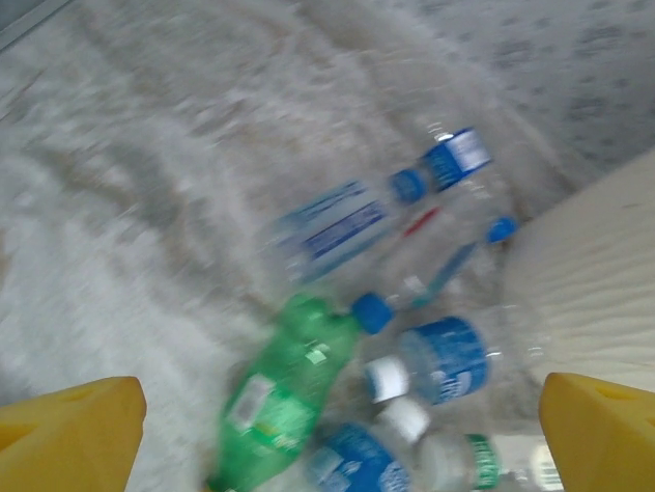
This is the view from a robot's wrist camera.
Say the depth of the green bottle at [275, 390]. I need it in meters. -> About 0.263 meters.
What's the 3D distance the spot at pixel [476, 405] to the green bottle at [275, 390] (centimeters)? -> 20.4 centimeters
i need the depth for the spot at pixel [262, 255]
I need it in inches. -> Maybe 13.8 inches.
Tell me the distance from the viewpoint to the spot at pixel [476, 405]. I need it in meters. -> Approximately 0.366 meters.
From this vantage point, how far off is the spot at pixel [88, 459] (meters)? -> The camera is 0.075 meters from the spot at pixel [88, 459].
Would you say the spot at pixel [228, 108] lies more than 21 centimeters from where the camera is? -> yes
